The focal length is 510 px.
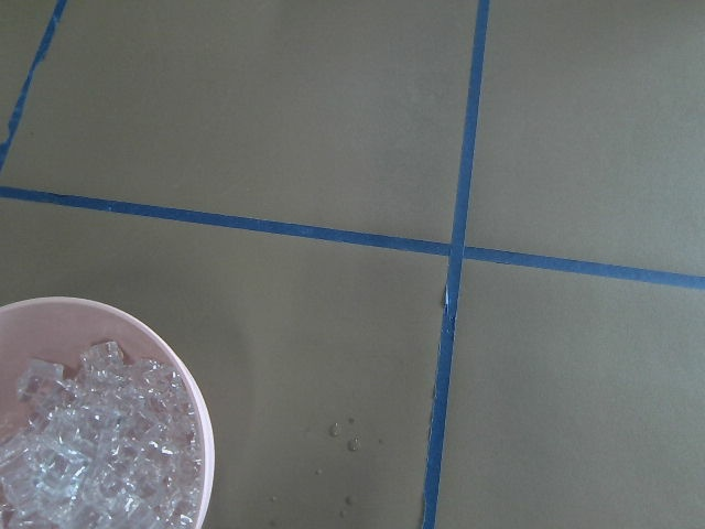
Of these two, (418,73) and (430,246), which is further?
(418,73)

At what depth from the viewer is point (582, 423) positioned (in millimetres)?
364

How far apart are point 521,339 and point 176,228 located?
11.33 inches

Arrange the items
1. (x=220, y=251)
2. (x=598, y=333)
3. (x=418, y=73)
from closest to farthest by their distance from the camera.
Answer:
(x=598, y=333) < (x=220, y=251) < (x=418, y=73)

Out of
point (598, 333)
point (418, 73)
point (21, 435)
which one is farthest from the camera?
point (418, 73)

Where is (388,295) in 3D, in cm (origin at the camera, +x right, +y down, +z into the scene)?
(2.7, 2.6, 39.6)

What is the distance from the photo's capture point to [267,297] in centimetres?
40.1

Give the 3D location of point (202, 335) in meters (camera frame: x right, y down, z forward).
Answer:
(-0.117, 0.056, 0.394)

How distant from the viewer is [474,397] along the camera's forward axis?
37.2 centimetres

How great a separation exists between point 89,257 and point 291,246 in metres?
0.166

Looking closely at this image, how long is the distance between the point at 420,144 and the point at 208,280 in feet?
0.682

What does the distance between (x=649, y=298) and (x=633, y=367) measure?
55 millimetres

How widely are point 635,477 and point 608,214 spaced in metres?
0.196

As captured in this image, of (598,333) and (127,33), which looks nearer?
(598,333)

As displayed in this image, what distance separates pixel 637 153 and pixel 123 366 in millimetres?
432

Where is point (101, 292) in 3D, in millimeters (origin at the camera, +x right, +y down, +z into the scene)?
(-202, 24, 408)

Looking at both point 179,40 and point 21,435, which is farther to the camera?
point 179,40

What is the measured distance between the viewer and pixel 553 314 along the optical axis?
387mm

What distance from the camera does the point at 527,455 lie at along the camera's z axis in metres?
0.360

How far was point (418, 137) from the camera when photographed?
43.4 cm

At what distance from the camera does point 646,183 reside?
0.412m

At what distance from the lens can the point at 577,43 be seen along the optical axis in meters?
0.452

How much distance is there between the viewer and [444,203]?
415mm
